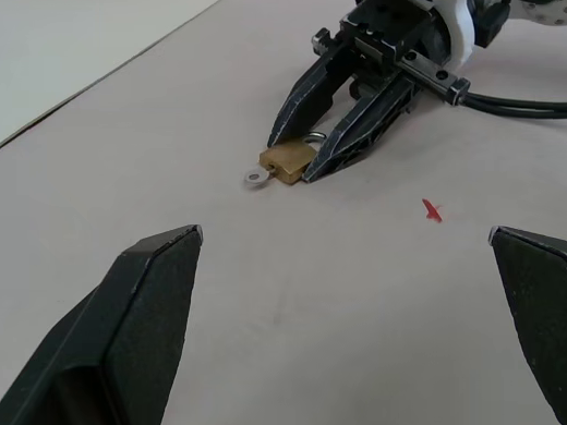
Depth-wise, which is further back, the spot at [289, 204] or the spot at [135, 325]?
the spot at [289, 204]
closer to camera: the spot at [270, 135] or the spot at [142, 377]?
the spot at [142, 377]
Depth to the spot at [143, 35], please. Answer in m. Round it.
0.31 metres
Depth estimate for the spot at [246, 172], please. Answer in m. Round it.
0.22 metres
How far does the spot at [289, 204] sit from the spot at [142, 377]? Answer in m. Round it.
0.15 metres
